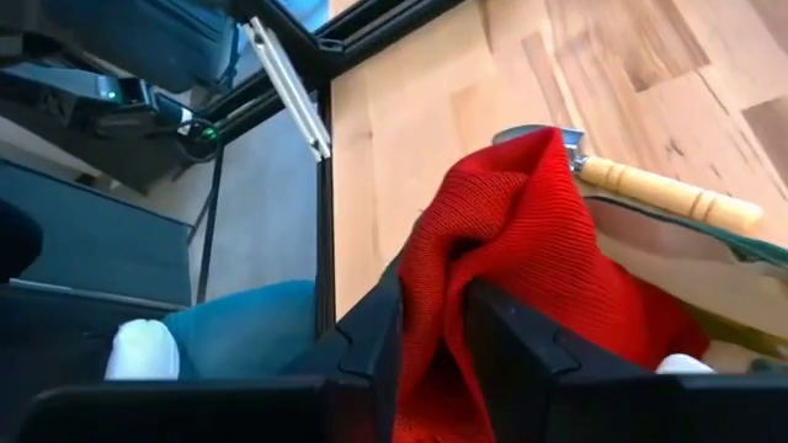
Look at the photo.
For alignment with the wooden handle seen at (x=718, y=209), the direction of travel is right.
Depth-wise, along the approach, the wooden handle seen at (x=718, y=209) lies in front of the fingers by 0.108 meters.
